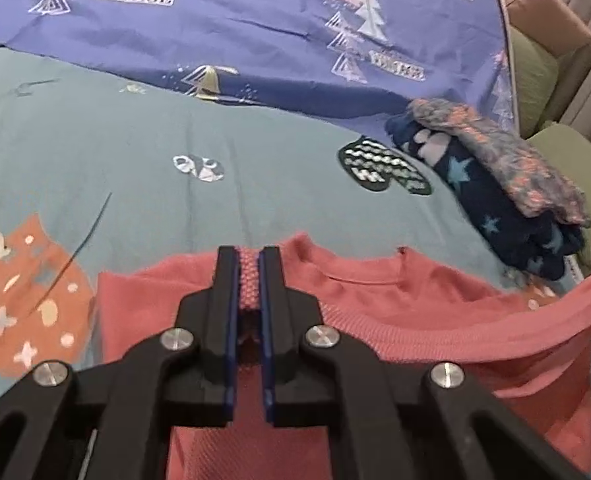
more distant: pixel (221, 422) or pixel (534, 141) - pixel (534, 141)
distance from camera to pixel (477, 146) - 48.9 cm
pixel (57, 370) compared to the teal bedspread at (67, 151), nearer - pixel (57, 370)
